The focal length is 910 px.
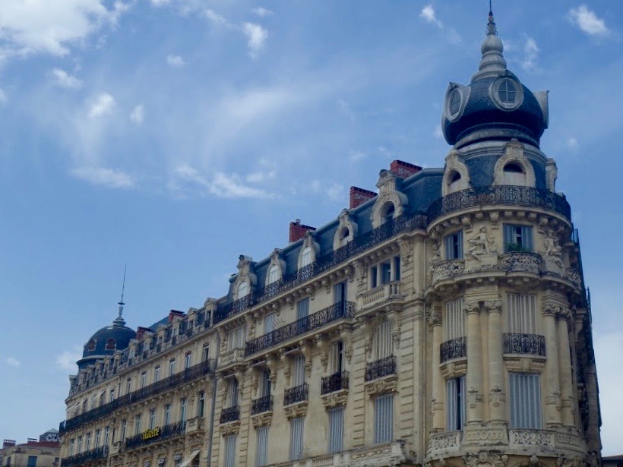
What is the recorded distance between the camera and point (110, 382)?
62.2m

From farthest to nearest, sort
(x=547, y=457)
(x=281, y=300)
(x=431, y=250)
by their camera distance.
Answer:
(x=281, y=300), (x=431, y=250), (x=547, y=457)

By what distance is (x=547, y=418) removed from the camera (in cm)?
3077

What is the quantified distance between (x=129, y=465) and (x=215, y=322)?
41.0 ft

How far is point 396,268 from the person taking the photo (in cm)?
3612

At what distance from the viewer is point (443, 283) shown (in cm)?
3269

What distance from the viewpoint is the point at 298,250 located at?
4381cm

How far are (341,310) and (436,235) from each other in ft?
19.2

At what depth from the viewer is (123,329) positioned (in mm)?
69188

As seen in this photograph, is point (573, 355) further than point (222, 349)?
No

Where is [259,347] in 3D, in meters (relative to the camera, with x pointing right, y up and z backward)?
(-2.47, -5.42, -43.34)

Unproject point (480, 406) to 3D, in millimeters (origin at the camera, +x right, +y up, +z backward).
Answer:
(5670, -5810, -30594)

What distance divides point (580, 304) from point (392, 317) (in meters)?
7.43

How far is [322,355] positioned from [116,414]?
80.0ft

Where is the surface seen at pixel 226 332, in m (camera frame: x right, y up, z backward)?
(-4.46, -5.15, -47.56)

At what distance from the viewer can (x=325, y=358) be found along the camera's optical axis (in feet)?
126

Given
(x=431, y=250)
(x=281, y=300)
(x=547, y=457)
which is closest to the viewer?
(x=547, y=457)

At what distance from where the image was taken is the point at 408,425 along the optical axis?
3278 cm

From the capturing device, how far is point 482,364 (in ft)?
103

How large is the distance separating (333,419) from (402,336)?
5200mm

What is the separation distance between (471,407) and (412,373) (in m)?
3.33

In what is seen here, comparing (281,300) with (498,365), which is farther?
(281,300)
